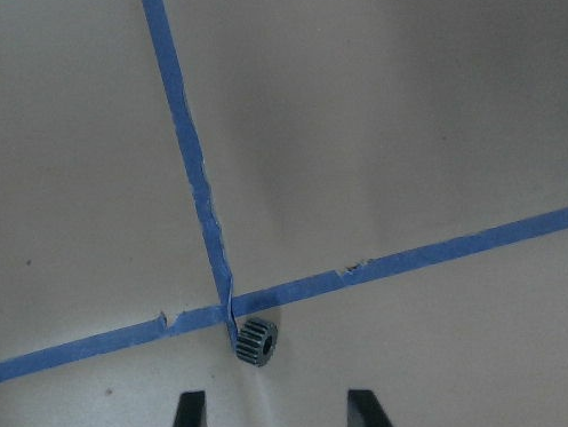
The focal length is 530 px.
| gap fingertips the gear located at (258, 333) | 3.9 in. |
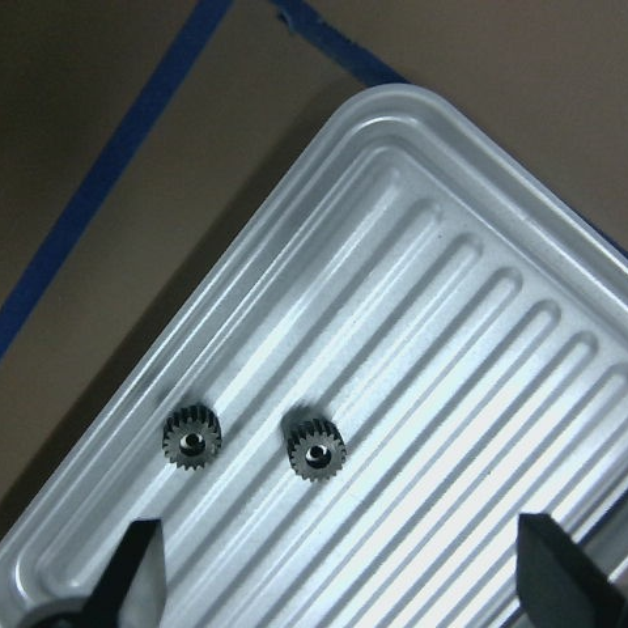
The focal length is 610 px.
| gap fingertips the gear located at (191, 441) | 3.3 in. |
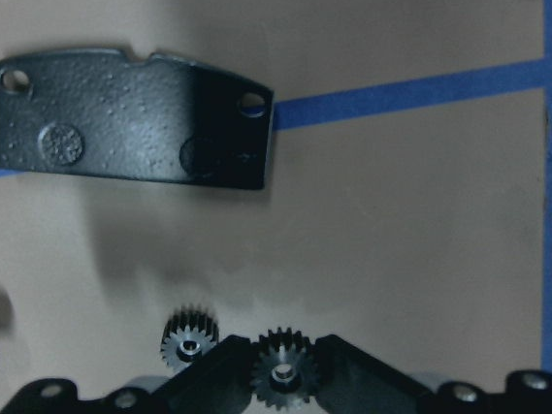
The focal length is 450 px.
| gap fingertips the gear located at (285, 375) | 1.1 in. |
